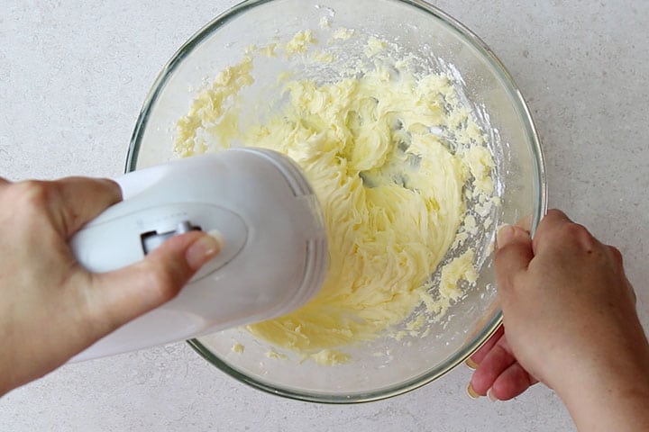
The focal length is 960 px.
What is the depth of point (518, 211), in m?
0.61
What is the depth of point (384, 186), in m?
0.65
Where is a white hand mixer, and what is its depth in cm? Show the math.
Pixel: (247, 254)
Edges: (86, 268), (321, 212)
Apparent size = √((321 − 86)² + (268 − 212)²) = 242 px
True size ≈ 11.8 cm
Depth = focal length × true size ÷ apparent size = 960 × 11.8 ÷ 242 = 46.8 cm
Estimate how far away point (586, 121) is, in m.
0.66
